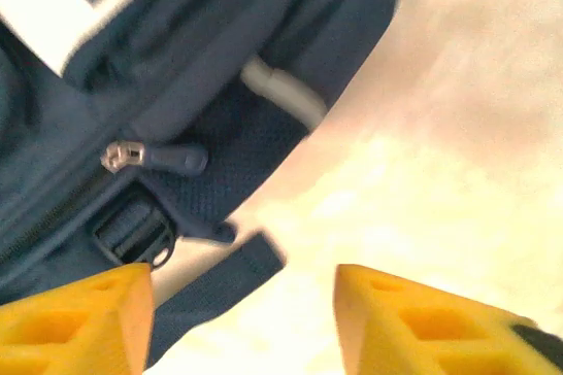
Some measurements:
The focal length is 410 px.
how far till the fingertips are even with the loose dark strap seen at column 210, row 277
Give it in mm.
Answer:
96 mm
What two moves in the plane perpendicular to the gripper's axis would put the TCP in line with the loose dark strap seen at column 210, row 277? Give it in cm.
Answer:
1.7 cm to the left; 9.5 cm down
